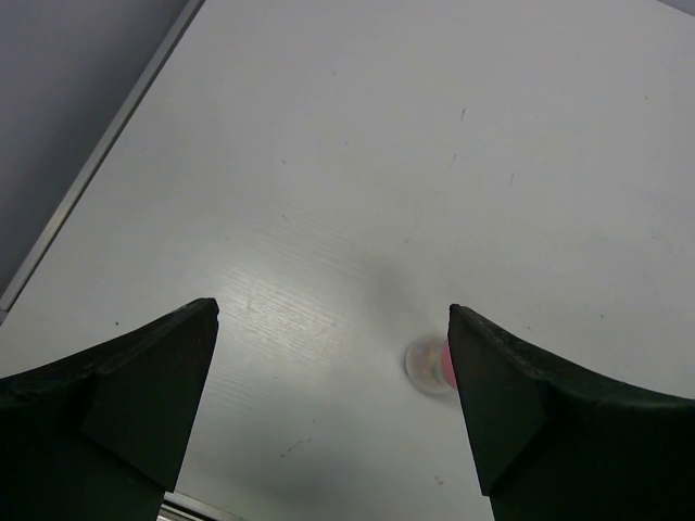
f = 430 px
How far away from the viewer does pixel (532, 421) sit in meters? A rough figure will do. Around 0.08 metres
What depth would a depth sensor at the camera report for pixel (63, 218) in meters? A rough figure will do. Around 0.38 metres
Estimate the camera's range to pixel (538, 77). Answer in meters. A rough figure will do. Around 0.47 metres
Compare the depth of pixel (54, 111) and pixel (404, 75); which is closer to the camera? Pixel (54, 111)
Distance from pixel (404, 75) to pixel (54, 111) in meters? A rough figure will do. Around 0.34 metres
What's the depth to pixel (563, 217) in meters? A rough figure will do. Around 0.43 metres
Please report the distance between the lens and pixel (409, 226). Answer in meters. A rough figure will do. Around 0.41 metres
